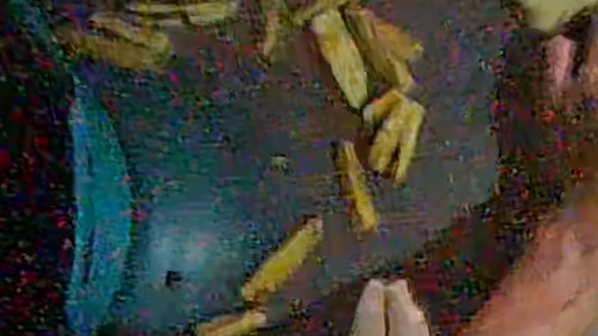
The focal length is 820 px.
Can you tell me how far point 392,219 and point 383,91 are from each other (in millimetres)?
72

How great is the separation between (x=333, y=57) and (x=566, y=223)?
0.532 feet

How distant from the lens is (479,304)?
0.423 metres

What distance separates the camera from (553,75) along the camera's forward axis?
0.426 m

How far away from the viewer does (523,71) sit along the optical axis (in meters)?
0.436

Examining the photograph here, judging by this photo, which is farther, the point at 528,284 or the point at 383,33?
the point at 383,33

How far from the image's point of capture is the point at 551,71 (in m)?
0.427

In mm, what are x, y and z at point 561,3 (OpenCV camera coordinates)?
(138, -87, 427)

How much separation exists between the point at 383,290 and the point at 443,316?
3.9 centimetres

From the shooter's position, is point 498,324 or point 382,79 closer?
point 498,324

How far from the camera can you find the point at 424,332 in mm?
438

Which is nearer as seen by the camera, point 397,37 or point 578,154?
point 578,154

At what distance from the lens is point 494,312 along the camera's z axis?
0.412 meters

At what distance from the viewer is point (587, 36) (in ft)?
1.370

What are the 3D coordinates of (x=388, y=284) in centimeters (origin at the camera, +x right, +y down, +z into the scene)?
(5.0, 6.5, 45.5)

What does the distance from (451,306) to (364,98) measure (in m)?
0.127

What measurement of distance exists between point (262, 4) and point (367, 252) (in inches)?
5.98

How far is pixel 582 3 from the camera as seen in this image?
422 millimetres

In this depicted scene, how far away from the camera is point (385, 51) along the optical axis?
0.470m

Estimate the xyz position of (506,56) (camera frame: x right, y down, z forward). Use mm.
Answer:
(113, -61, 443)

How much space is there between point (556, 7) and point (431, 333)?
0.611 feet
